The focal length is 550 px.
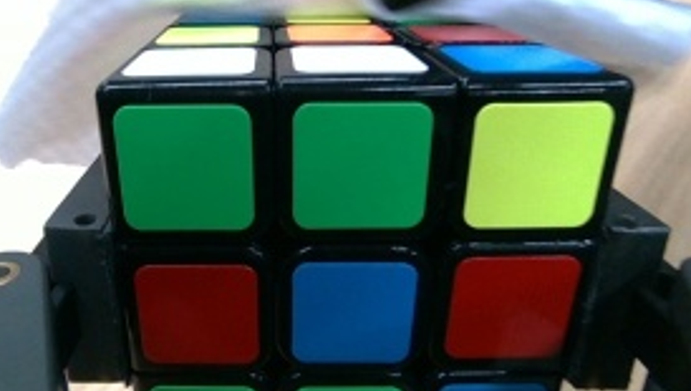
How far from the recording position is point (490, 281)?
0.073 metres

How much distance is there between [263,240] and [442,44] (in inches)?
1.49

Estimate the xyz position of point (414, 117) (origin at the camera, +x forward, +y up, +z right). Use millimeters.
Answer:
(64, 9, 8)

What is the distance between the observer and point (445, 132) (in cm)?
6.5

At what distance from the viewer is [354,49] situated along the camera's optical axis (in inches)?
2.95

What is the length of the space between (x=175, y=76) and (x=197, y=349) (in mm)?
37

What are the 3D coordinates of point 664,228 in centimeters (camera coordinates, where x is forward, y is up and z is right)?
(7.7, -0.4, 4.1)

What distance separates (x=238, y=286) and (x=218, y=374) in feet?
0.048

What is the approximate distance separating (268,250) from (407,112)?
2.4cm

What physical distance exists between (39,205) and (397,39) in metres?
0.181

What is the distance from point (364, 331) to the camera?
0.075 meters

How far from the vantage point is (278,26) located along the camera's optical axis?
89 millimetres

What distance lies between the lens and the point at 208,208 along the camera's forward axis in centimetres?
6.6

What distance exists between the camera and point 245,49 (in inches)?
2.91

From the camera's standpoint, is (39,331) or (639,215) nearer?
(39,331)

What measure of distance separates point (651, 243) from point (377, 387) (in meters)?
0.040

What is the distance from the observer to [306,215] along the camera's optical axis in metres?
0.068

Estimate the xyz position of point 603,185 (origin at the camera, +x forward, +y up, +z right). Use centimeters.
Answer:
(7.1, 0.1, 3.1)

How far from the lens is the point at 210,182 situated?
0.065 m
